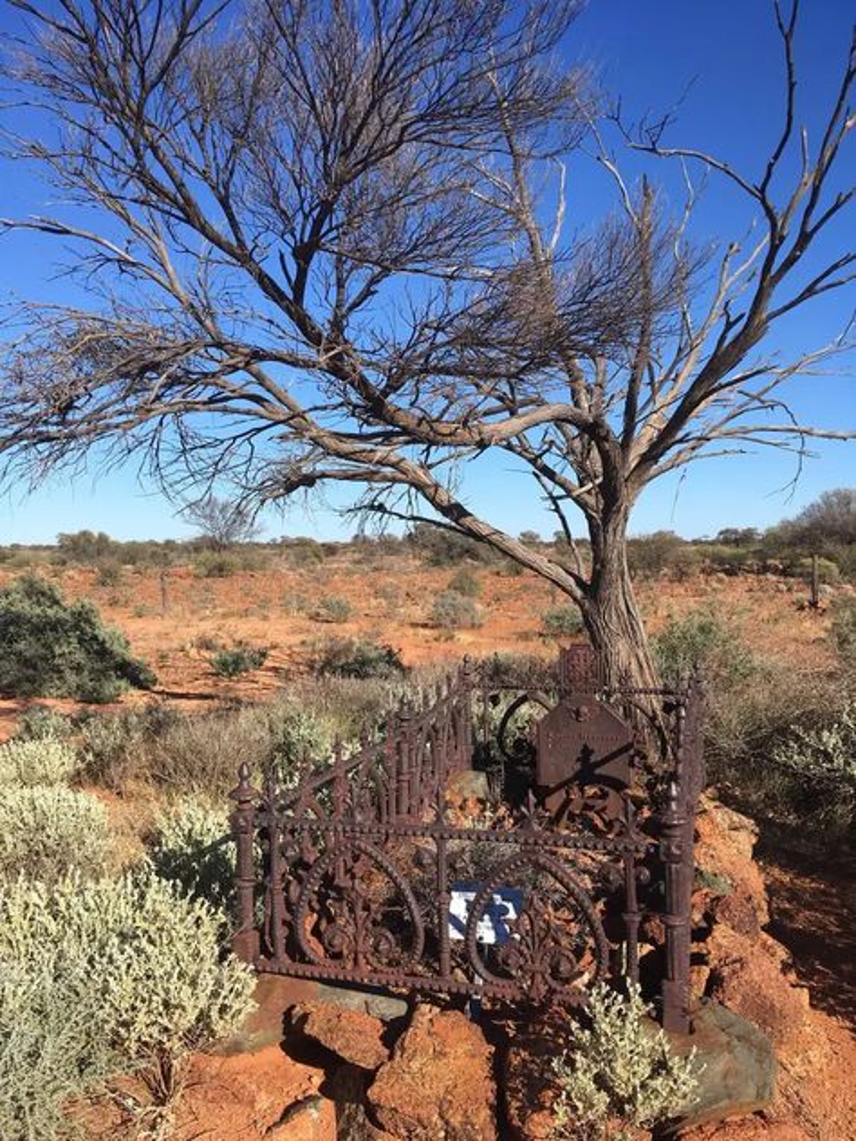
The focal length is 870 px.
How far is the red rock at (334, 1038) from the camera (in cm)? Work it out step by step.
Edges: (290, 1016), (388, 1051)
Actual size ≈ 38.1 cm
Apparent size = √((388 - 290)² + (1051 - 1016)²) = 104 px
Distance from the camera = focal length × actual size / apparent size = 870 × 38.1 / 104 = 318.7 cm
